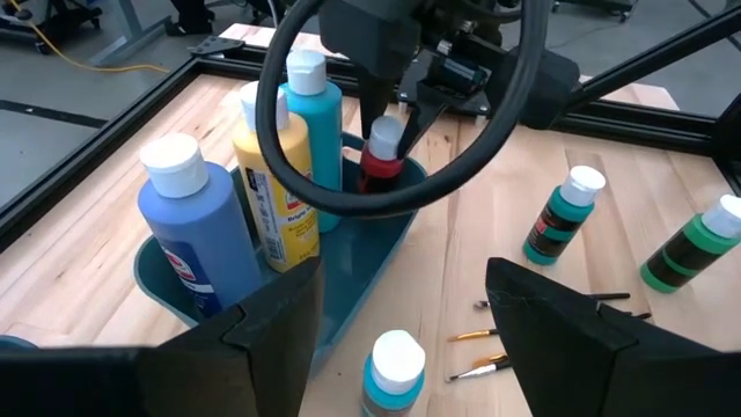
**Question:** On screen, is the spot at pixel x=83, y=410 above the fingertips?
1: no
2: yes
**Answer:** 1

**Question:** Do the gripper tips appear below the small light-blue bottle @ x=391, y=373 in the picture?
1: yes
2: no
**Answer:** 2

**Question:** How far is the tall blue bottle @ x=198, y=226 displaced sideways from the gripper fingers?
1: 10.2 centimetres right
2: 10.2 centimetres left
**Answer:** 2

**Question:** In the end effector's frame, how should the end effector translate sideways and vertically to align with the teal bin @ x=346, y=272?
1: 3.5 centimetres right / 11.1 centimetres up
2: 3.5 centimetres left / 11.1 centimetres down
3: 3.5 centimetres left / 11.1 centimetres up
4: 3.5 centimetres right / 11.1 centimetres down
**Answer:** 2

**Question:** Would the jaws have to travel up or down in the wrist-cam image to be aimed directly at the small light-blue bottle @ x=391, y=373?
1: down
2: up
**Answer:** 1

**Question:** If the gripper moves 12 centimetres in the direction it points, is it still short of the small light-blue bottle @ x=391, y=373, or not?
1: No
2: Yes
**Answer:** 1

